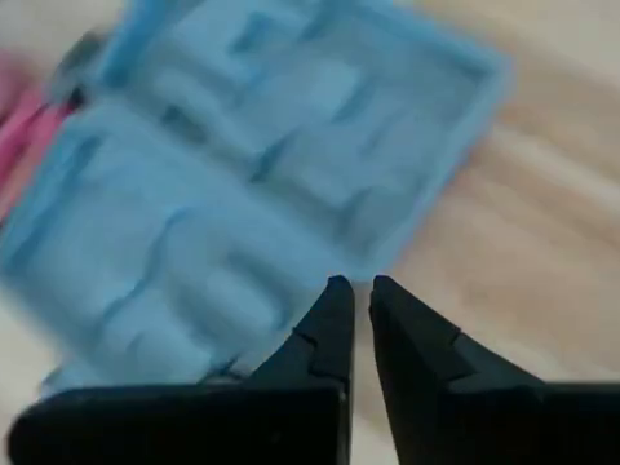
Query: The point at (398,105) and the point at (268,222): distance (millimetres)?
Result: 90 millimetres
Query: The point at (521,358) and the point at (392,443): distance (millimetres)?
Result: 77 millimetres
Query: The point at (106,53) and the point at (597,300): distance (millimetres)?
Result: 285 millimetres
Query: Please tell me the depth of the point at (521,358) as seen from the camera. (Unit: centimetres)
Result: 19.3 centimetres
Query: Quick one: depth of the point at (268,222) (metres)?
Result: 0.216 metres
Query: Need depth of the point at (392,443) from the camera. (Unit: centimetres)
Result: 21.0 centimetres
